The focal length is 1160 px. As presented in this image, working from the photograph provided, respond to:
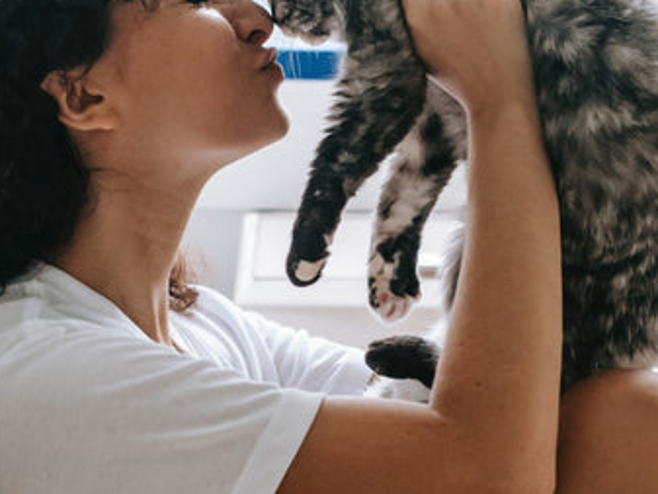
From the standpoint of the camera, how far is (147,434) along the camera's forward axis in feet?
2.92

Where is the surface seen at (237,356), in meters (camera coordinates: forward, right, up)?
(1.31, -0.10, -0.12)

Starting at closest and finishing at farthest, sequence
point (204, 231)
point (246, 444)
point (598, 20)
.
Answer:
point (246, 444), point (598, 20), point (204, 231)

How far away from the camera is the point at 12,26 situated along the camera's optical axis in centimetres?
107

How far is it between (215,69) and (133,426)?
0.36 metres

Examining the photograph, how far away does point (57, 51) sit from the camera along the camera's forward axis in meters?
1.06

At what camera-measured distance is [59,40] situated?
41.7 inches

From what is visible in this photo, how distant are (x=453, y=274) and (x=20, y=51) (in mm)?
479

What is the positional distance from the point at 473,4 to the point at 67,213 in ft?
1.45

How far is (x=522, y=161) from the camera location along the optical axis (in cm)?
106

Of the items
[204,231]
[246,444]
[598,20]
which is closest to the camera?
[246,444]

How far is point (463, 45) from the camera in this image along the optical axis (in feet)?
3.59

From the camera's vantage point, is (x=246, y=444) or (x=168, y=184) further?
(x=168, y=184)

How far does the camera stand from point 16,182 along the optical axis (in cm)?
110

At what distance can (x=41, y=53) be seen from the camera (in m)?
1.07

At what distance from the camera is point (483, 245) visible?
1031 mm

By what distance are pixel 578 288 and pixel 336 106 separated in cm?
30

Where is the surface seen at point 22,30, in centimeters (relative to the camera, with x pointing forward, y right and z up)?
(107, -28, 20)

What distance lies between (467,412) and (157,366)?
252 millimetres

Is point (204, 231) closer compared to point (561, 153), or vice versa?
point (561, 153)

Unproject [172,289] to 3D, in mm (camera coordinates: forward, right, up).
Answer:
(1337, -179, -49)

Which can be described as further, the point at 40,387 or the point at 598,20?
the point at 598,20

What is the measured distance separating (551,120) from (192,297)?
479 millimetres
